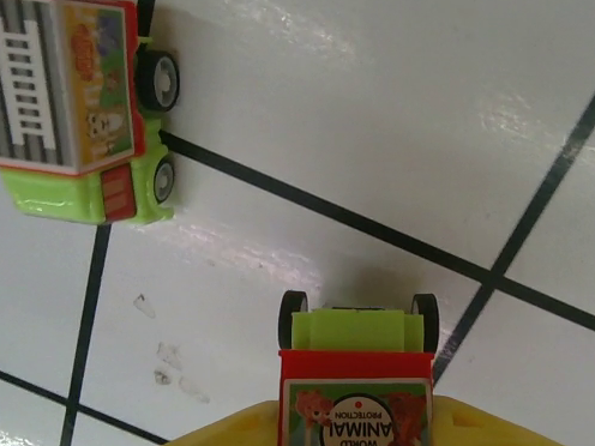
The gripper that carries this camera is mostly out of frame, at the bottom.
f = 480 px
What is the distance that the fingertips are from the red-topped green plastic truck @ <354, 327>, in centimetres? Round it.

Roughly 2 cm.

